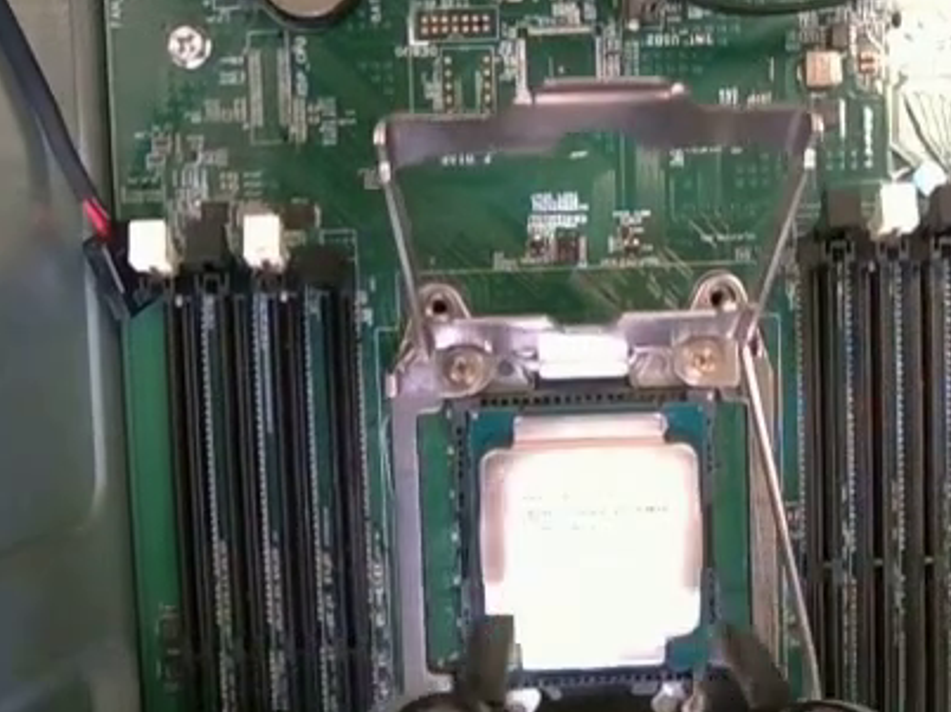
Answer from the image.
If the motherboard socket and the cpu traded places in a tray, with the motherboard socket moving to where the cpu is, which way in the image would the motherboard socket move, left or right? Right
Placing cropped thumbnails of the motherboard socket and the cpu side by side in their original left-to-right order, which would be at the right end, the cpu or the motherboard socket? The cpu
